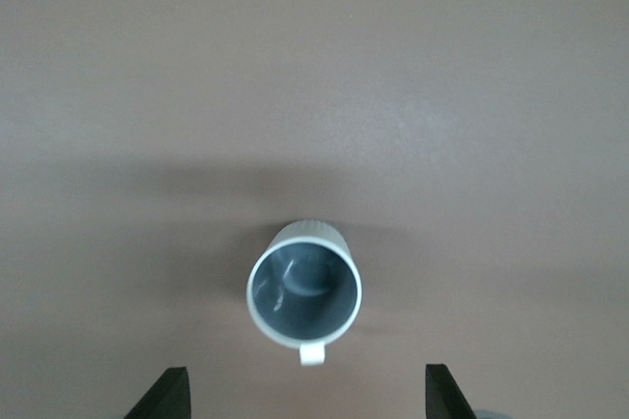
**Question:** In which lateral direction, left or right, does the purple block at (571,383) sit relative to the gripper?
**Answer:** I don't see any purple block in this image.

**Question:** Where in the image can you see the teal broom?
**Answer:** I can't answer that: there isn't a teal broom in the photo.

